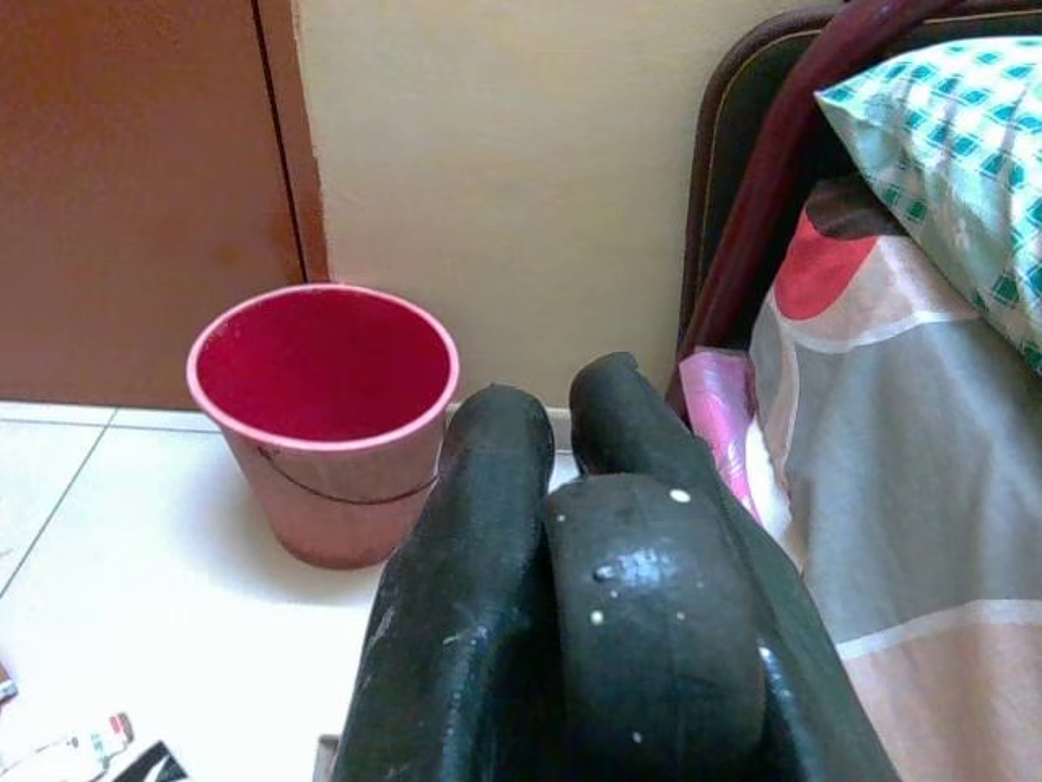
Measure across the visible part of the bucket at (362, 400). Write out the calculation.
True size: about 27.0 cm
Edges: (243, 471), (454, 346)
Apparent size = sqrt((454 - 243)^2 + (471 - 346)^2) = 245 px
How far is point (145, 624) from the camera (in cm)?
79.7
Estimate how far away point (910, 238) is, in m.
0.475
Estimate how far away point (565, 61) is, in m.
0.651
